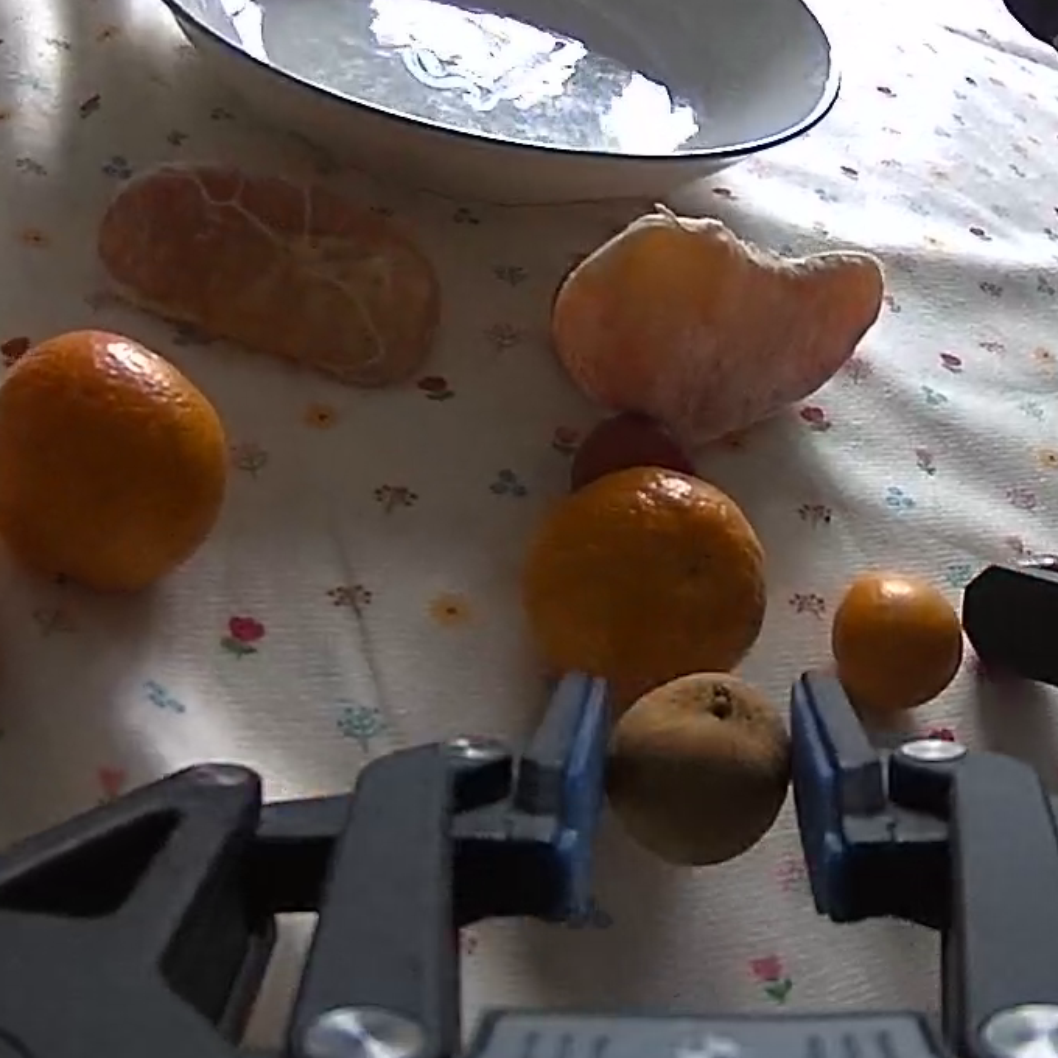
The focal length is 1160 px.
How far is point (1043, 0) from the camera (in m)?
1.179
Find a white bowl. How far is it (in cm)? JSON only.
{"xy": [487, 21], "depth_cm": 34.7}
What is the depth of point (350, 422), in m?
0.221
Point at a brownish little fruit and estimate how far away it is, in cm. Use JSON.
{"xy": [626, 442], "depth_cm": 21.5}
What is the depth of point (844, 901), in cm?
9.8
